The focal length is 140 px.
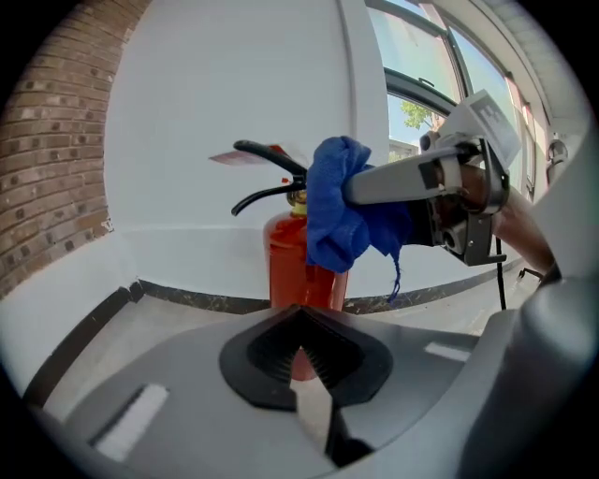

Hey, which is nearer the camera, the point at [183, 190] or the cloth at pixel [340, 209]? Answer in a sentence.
That's the cloth at pixel [340, 209].
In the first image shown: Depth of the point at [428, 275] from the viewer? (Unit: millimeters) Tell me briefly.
About 433mm.
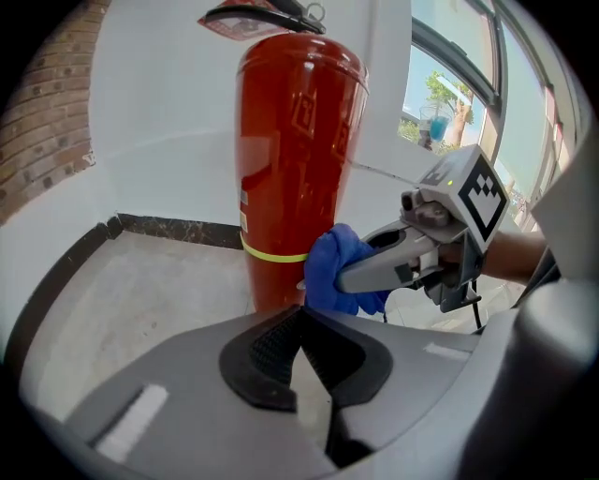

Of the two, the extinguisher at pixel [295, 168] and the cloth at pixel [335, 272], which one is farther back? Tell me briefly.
Looks like the cloth.
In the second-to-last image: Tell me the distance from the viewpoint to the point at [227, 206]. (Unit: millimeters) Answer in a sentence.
It's about 360mm away.
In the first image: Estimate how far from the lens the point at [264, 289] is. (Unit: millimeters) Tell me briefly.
Around 437mm.
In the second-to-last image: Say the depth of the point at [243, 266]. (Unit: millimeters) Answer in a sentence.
The camera is 410mm from the point at [243, 266].
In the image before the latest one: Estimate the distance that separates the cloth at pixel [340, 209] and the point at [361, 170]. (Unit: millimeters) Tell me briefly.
Around 42mm.
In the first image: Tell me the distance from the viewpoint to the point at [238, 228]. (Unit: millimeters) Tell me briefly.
375mm.
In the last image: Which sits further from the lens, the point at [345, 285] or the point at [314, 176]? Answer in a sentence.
The point at [345, 285] is deeper.
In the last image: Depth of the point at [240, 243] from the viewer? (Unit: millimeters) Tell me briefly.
422mm or so.
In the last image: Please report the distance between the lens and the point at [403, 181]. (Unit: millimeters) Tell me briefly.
300mm or so.
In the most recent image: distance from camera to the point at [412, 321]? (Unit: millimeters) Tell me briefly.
299mm or so.
